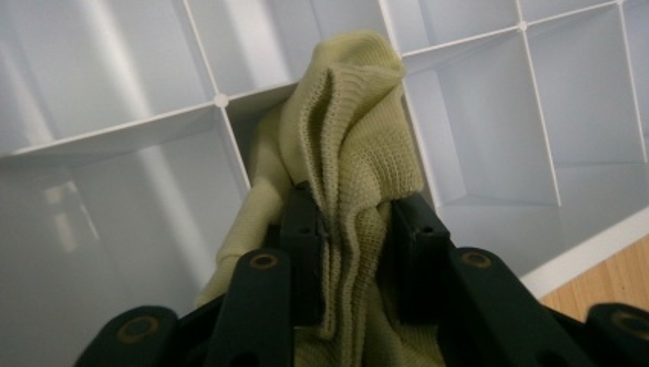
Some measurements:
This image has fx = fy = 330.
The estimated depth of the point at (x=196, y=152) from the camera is 14 cm.
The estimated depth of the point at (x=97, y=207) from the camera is 13 cm.
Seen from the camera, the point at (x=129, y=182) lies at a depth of 13 cm.
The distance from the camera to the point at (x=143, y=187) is 14 cm.
